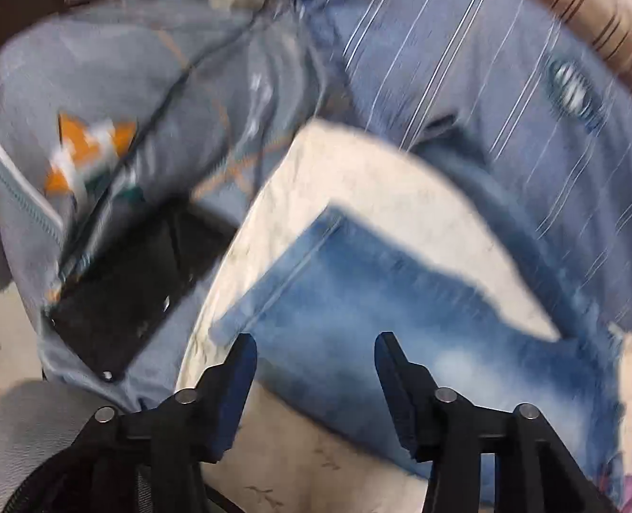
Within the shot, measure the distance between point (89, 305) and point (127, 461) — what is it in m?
0.15

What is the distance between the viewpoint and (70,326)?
14.9 cm

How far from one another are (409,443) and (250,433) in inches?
4.74

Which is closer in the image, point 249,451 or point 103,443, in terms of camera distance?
point 103,443

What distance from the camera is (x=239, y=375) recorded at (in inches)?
3.76

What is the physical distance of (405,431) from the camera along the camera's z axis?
2.96 inches

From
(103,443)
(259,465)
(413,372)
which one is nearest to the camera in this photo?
(103,443)

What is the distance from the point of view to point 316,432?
0.16 metres

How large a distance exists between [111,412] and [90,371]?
122mm

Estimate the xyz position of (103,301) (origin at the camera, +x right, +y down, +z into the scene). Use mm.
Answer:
(-151, 32, 169)

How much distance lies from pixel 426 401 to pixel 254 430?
0.12m

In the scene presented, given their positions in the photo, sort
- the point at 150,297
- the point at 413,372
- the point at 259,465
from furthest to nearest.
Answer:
the point at 150,297, the point at 259,465, the point at 413,372

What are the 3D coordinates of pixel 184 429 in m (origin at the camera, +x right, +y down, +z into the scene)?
(-0.035, 0.046, 0.063)

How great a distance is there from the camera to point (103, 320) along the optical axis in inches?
6.38

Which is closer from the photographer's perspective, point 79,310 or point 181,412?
point 181,412

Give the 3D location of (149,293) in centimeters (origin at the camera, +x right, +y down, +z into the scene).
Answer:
(-11.9, 2.7, 18.7)

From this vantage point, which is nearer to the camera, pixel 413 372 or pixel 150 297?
pixel 413 372

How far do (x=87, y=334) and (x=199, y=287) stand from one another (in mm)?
94

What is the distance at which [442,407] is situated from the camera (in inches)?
2.78

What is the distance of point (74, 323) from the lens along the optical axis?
15.2 centimetres

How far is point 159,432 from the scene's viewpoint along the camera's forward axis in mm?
60

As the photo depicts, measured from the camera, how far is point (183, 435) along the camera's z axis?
0.199 ft
